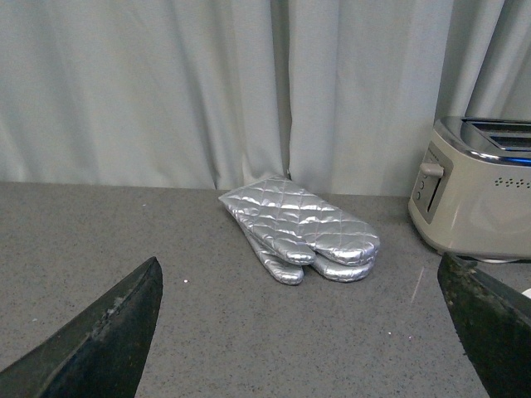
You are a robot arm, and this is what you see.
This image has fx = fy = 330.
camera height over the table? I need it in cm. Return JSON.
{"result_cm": 34.9}
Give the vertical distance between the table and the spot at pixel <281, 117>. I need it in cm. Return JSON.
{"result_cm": 15.7}
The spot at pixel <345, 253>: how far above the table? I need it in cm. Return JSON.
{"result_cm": 4.2}
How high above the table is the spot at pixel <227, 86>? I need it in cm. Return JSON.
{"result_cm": 20.9}
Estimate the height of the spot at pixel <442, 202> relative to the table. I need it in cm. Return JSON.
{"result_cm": 9.7}
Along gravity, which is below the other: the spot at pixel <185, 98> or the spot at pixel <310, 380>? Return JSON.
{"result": "spot at pixel <310, 380>"}
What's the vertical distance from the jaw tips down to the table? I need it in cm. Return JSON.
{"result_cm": 27.9}
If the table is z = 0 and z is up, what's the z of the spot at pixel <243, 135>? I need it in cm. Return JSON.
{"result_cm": 11.9}
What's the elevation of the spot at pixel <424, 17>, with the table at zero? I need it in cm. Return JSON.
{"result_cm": 33.0}
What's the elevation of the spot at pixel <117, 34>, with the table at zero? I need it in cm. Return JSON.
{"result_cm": 29.1}
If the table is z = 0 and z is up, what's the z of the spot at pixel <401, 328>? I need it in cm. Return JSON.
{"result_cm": 0.0}
